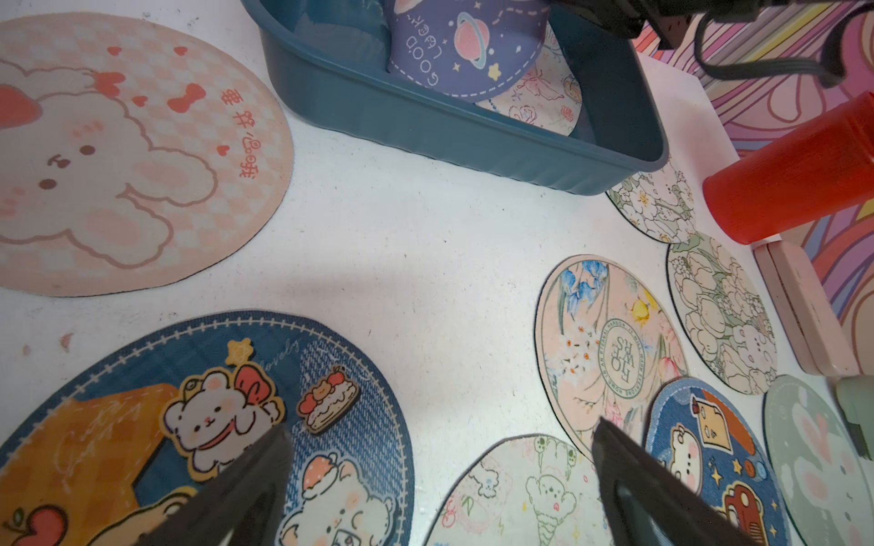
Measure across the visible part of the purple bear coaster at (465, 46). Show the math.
True span ≈ 13.4 cm
Edges: (392, 51), (540, 51)
Apparent span = 540 − 392 = 148 px
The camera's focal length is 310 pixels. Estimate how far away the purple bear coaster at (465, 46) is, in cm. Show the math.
Depth = focal length × true span / apparent span = 310 × 13.4 / 148 = 28.1 cm
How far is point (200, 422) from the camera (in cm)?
15.0
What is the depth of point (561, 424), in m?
0.226
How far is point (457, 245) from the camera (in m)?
0.244
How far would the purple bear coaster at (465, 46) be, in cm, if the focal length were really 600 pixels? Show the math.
Depth = focal length × true span / apparent span = 600 × 13.4 / 148 = 54.3 cm
